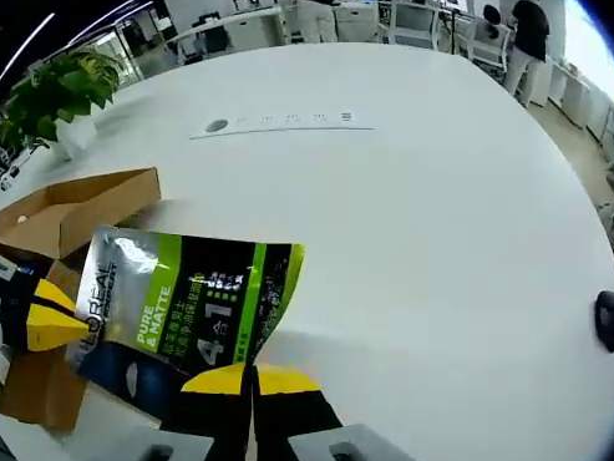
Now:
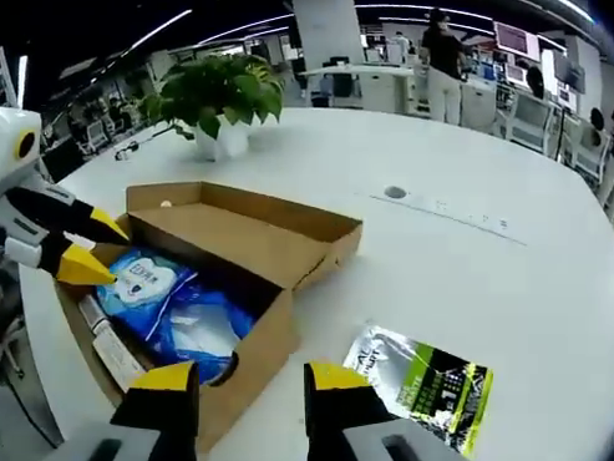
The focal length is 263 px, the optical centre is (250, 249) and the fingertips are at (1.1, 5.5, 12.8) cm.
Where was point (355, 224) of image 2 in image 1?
[138, 174]
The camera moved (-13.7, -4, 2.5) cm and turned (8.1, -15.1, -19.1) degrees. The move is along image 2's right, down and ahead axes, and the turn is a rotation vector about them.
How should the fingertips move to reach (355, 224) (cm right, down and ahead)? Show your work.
In image 1: (138, 174)
Lens distortion: too large to triangulate
Depth: about 29.6 cm
Right of the camera: about 12.5 cm
Down from the camera: about -2.9 cm
Offset = (right, down, depth) - fingertips = (12.5, -2.9, 29.6) - (1.1, 5.5, 12.8) = (11.4, -8.4, 16.8) cm
Between the fingers? no
